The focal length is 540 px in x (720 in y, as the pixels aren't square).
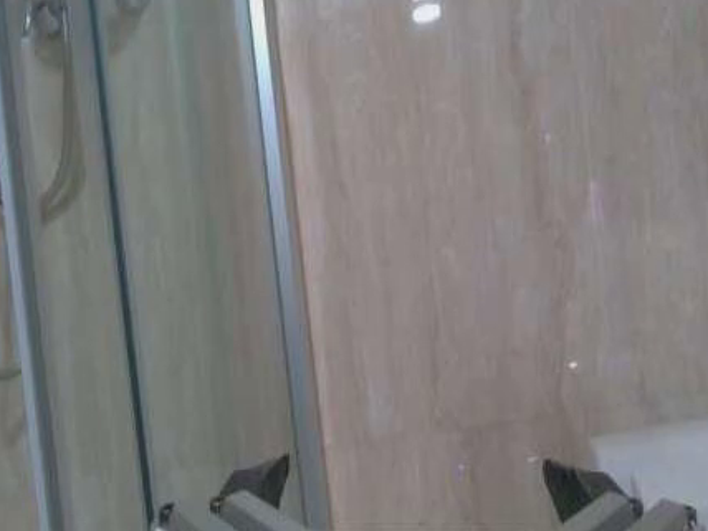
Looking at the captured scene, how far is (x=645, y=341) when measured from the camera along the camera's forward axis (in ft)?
1.988

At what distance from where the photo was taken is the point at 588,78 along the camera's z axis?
63.6 centimetres

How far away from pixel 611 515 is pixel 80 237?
731mm

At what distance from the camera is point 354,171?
0.701 metres

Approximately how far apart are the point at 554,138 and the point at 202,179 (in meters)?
0.444

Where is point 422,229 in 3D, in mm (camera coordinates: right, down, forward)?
(90, -34, 679)

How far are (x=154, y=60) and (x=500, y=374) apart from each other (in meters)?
0.525

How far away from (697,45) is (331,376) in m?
0.539

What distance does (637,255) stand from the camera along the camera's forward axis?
24.12 inches

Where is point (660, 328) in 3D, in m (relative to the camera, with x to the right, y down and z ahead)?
(0.370, 0.056, 0.603)

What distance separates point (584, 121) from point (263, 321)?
17.16 inches

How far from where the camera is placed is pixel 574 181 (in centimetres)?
63.4

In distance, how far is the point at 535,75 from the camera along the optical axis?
654 mm

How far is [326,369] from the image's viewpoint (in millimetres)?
692

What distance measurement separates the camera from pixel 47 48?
0.717 metres

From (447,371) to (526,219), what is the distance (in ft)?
0.570

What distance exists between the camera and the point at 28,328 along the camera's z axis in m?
0.329

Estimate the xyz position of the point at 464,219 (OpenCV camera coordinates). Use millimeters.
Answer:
(141, -44, 666)
